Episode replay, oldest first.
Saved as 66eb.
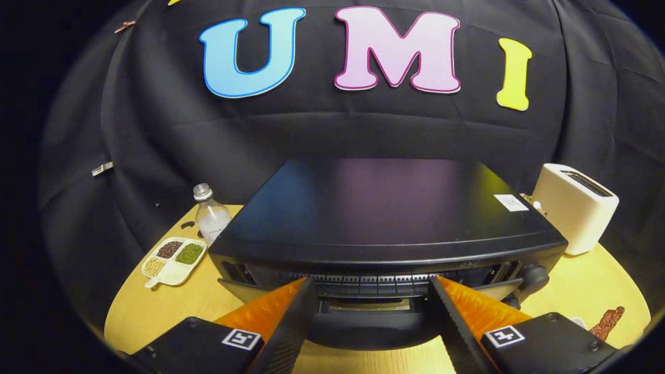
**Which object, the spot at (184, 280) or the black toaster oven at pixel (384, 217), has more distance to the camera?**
The spot at (184, 280).

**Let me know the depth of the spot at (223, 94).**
0.576 m.

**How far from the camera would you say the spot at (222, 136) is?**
0.635 m.

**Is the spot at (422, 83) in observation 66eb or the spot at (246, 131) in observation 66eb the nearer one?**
The spot at (422, 83) in observation 66eb.

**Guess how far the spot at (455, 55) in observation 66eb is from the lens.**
0.482 m.

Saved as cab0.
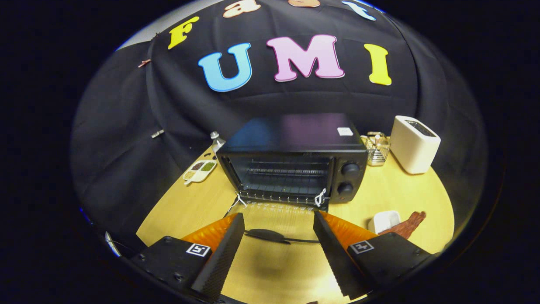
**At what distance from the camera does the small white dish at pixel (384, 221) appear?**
0.197 m.

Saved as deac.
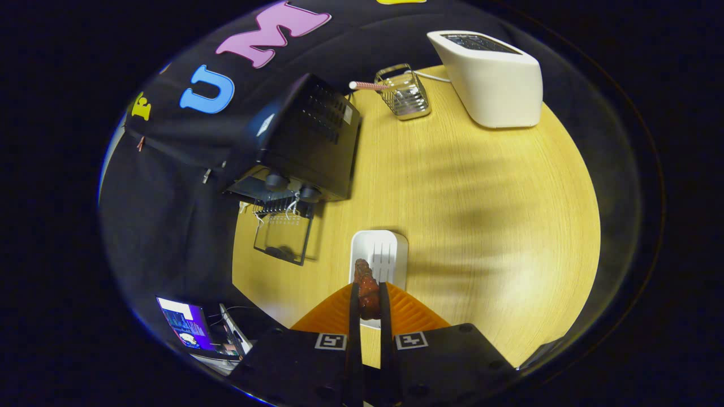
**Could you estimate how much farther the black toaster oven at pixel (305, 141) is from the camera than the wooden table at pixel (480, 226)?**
0.041 m.

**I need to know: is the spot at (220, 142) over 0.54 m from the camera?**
Yes.

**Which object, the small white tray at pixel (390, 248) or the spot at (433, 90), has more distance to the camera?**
The spot at (433, 90).

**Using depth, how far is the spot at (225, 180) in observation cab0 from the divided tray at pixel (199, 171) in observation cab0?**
0.171 m.

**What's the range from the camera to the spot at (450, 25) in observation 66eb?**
0.437 m.

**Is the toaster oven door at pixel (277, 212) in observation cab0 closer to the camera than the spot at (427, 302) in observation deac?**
No.

